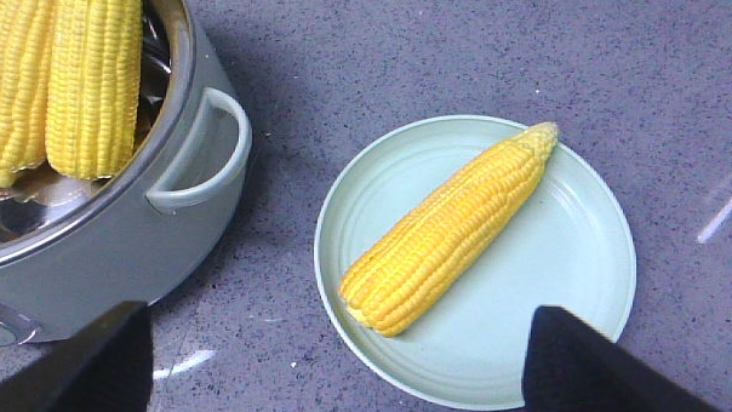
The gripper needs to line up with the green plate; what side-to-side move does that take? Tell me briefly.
Looks like 14.3 centimetres to the right.
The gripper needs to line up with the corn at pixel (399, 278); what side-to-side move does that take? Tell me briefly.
Looks like 3.4 centimetres to the right.
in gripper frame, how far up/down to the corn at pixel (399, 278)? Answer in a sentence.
The gripper should go 9.8 centimetres down.
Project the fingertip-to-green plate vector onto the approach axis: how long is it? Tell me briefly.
Looks like 24.7 centimetres.
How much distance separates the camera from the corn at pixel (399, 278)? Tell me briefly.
35.1 centimetres from the camera.
